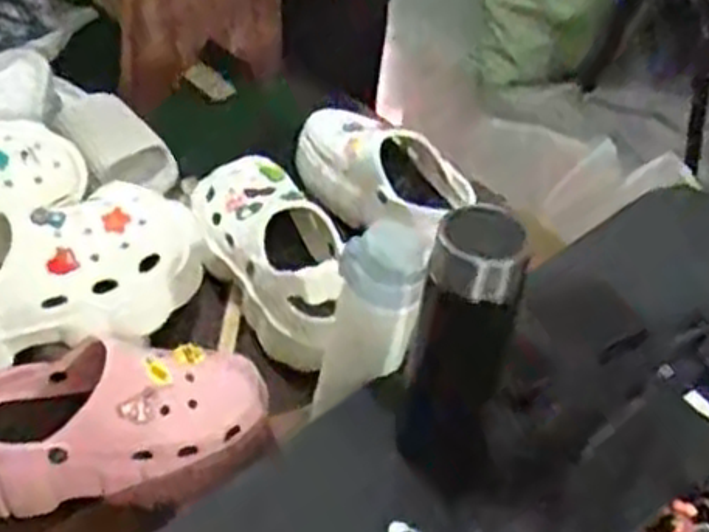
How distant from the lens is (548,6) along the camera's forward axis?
2563mm

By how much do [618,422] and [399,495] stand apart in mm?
166

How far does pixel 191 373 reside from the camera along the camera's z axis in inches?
32.55

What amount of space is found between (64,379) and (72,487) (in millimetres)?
87

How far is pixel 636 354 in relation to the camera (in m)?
0.770

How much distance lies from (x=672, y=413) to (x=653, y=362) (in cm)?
4.1

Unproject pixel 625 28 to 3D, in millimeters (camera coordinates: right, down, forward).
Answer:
(663, -581, 2515)

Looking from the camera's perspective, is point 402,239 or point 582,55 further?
point 582,55

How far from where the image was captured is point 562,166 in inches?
60.15

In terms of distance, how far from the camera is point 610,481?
710 mm

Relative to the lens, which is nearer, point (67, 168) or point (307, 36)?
point (67, 168)

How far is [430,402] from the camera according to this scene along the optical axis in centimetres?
74.9

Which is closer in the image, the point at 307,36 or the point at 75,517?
the point at 75,517

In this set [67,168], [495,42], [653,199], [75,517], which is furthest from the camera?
[495,42]

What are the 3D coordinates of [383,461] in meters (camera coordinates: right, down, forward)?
(0.021, 0.142, 0.737)

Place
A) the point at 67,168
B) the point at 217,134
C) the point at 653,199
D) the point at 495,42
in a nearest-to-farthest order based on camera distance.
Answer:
the point at 67,168 < the point at 653,199 < the point at 217,134 < the point at 495,42

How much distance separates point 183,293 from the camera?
0.838 meters

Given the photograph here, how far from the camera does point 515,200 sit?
154.6cm

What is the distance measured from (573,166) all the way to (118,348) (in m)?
0.907

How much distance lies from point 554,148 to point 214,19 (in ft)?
1.951

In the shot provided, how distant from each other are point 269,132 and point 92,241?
677 mm

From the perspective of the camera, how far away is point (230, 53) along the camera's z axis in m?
1.271

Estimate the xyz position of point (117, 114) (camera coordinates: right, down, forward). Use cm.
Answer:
(-26.0, -16.6, 109.8)
